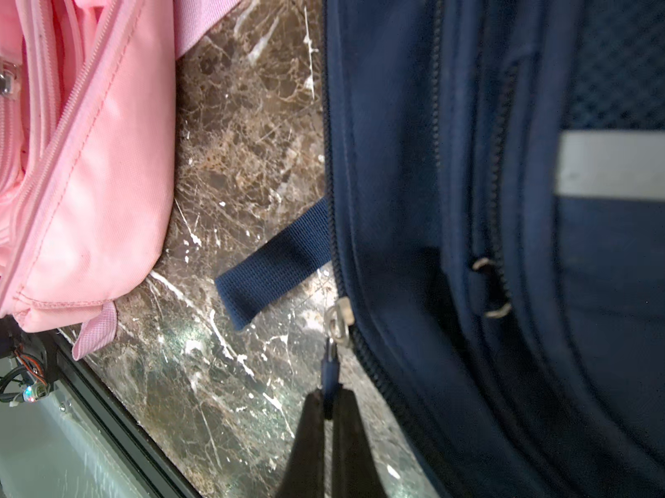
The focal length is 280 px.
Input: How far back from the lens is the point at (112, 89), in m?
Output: 0.137
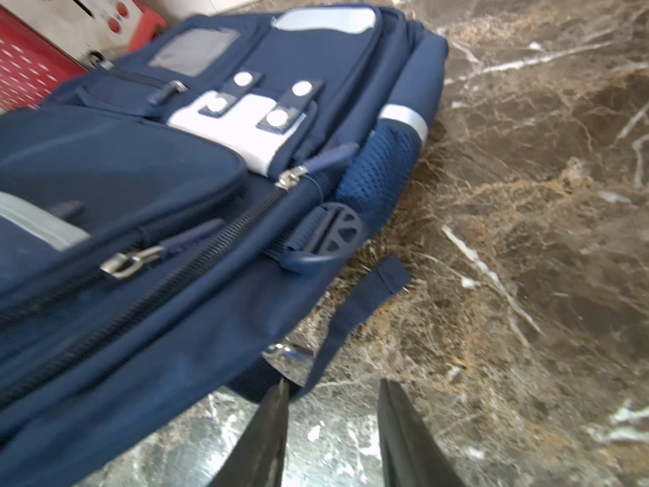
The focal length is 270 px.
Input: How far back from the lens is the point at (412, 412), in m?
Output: 0.076
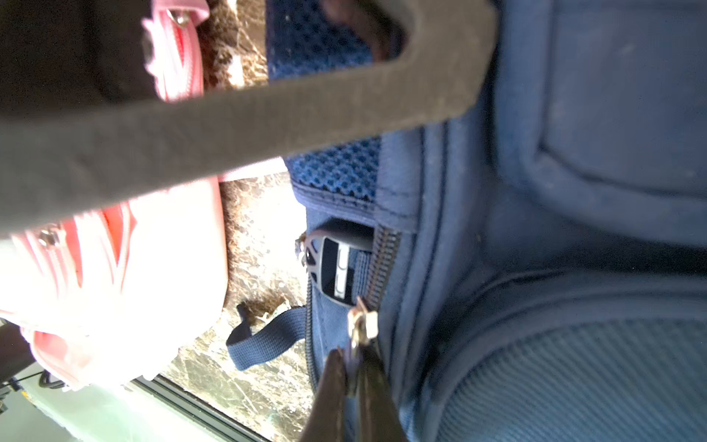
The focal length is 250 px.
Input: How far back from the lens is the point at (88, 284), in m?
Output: 0.159
